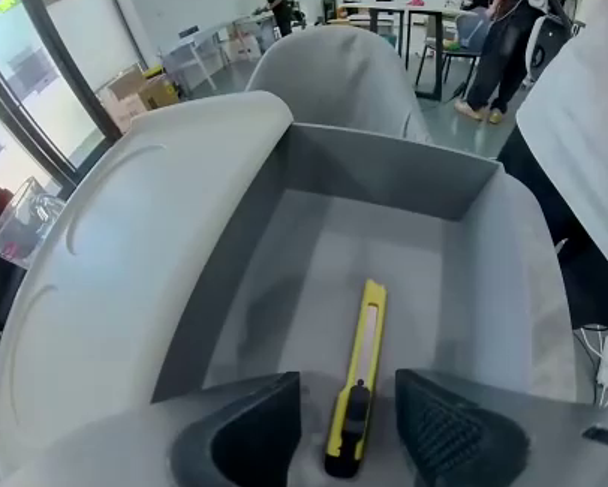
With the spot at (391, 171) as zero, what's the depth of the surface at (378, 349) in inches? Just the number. -0.8
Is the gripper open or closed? Open
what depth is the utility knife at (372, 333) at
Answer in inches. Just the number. 4.1
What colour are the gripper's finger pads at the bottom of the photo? The gripper's finger pads are black.
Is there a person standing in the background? Yes, someone is standing in the background.
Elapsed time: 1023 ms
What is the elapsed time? 1023 ms
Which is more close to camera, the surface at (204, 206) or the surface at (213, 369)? surface at (204, 206)
